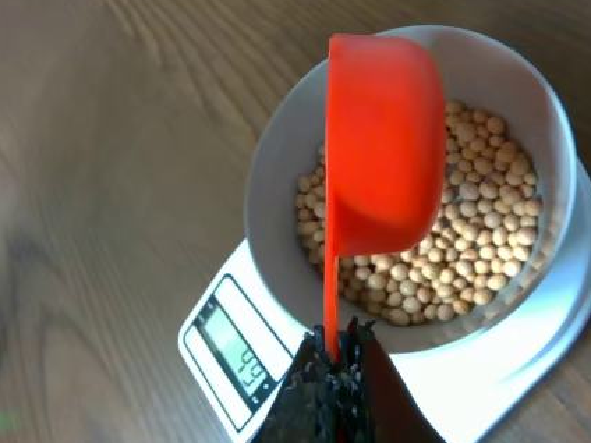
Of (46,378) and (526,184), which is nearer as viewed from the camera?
(526,184)

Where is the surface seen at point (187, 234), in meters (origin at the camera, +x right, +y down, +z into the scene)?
(-0.074, 0.009, 0.319)

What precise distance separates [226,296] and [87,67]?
306 millimetres

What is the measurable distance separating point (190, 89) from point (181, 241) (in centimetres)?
12.0

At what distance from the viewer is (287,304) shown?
0.550 feet

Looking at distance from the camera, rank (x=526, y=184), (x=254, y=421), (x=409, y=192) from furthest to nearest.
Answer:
(x=254, y=421), (x=526, y=184), (x=409, y=192)

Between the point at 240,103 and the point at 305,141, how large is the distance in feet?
0.45

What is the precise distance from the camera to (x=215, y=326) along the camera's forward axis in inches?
10.40

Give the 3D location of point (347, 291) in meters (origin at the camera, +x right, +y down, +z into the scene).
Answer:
(0.022, 0.029, 0.190)

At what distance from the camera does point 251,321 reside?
0.25 metres

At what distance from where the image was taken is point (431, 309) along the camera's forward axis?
6.76 inches

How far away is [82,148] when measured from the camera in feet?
1.35

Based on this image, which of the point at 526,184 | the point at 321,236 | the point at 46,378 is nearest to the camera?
the point at 526,184

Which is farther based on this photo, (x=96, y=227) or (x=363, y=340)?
(x=96, y=227)

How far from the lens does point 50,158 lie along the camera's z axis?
0.44 metres

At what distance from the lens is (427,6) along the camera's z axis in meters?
0.26

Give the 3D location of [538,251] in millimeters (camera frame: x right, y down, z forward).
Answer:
(83, 10, 148)

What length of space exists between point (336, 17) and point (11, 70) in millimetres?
419

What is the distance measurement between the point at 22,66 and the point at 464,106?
1.684 feet

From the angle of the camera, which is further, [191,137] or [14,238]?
[14,238]

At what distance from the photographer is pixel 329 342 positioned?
0.09 meters

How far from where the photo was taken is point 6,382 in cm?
39.2

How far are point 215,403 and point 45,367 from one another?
0.620 feet
